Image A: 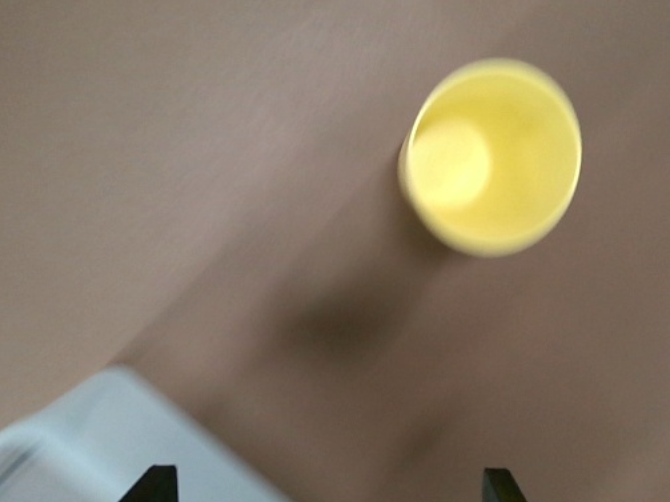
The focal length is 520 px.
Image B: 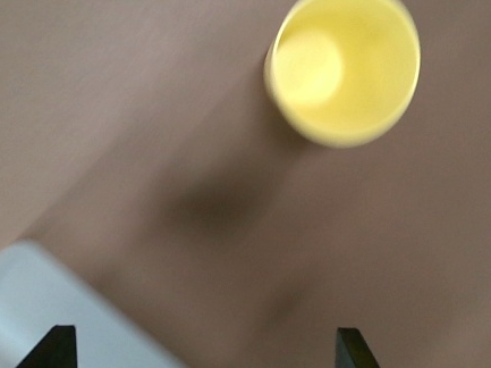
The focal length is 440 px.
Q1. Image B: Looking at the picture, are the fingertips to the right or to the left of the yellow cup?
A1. Left

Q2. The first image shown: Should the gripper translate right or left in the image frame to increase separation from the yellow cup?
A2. Left

